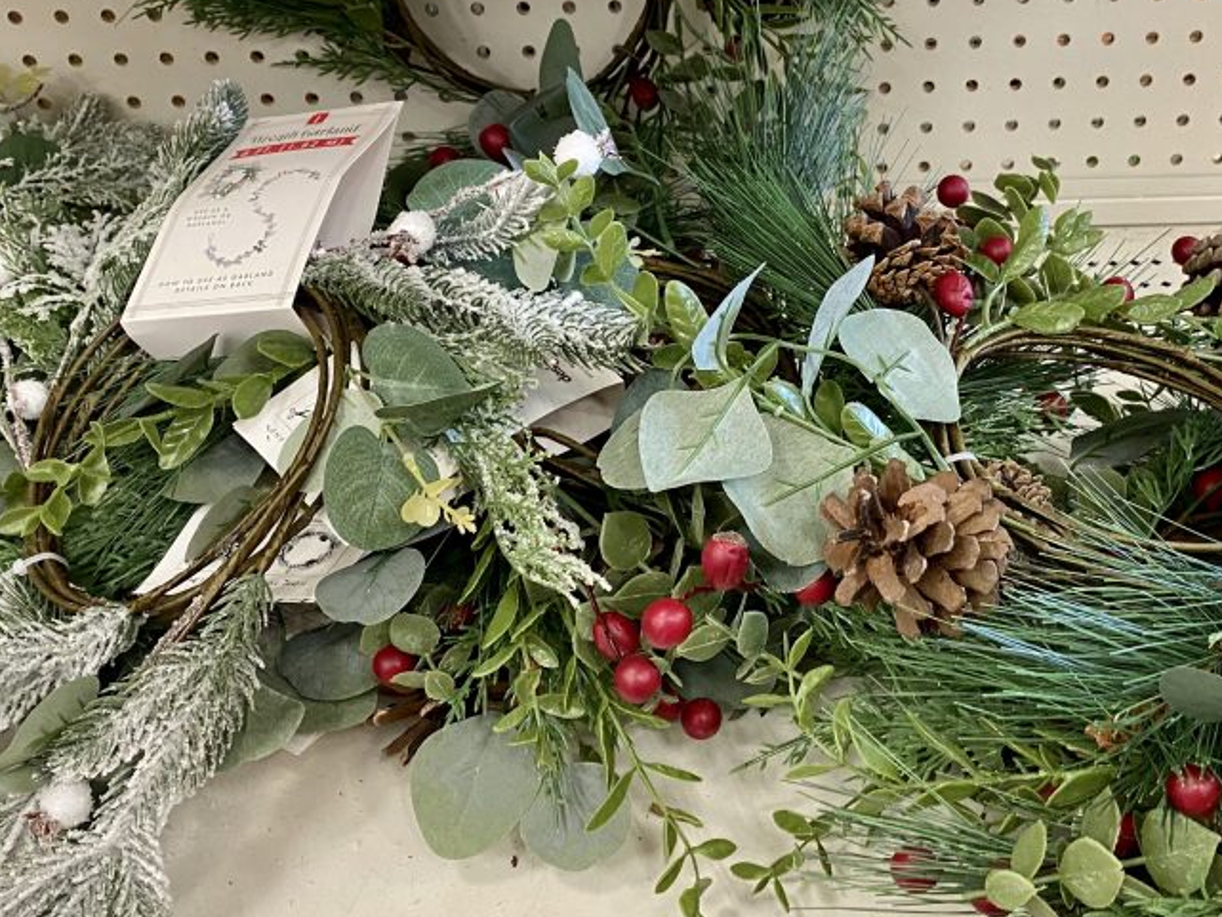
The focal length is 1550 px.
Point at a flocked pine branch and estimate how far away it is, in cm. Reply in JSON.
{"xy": [128, 818], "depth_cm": 53.3}
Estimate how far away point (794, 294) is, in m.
0.64
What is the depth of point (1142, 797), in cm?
52.2
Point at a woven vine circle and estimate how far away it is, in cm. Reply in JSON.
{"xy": [256, 523], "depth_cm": 57.6}
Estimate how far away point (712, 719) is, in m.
0.62
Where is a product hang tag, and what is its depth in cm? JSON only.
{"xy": [260, 227], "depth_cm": 59.8}
